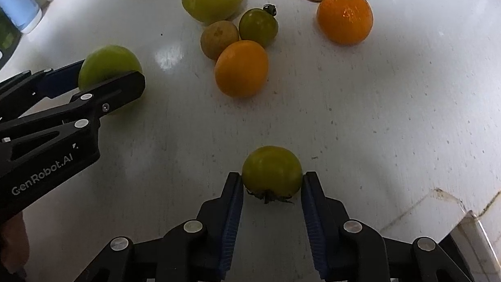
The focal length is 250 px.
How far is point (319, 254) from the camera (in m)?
0.072
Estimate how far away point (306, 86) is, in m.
0.164
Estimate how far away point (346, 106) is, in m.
0.155
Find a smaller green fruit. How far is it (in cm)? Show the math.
Position in the image: (258, 25)
Edges: (238, 30), (277, 24)
Apparent span = √((277 - 238)² + (30 - 24)²) = 39 px
Actual span ≈ 2.8 cm
Depth = focal length × actual span / apparent span = 250 × 2.8 / 39 = 17.9 cm
